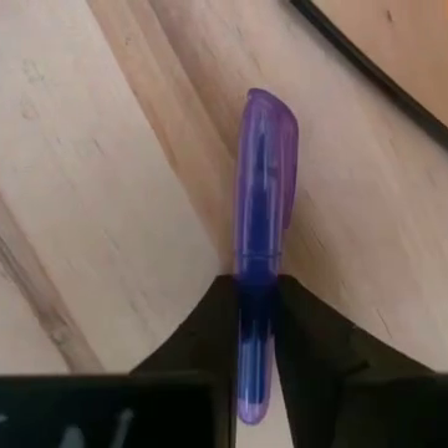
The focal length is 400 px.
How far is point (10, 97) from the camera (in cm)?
9.3
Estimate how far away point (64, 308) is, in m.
0.106
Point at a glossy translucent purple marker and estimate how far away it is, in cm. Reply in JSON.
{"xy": [269, 136], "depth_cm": 8.8}
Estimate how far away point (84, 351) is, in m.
0.109
